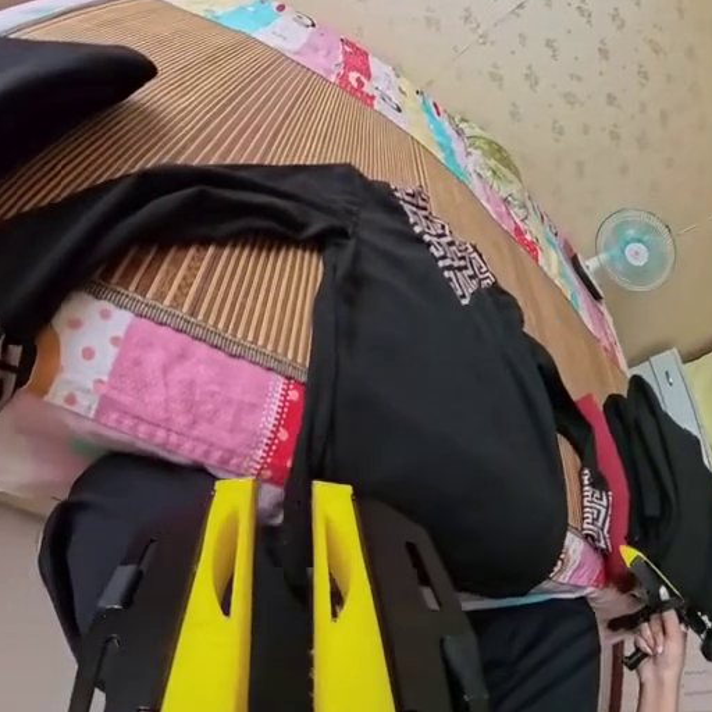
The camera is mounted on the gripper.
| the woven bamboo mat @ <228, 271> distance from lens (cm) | 33 |
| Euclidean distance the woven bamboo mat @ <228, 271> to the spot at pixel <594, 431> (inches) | 30 |
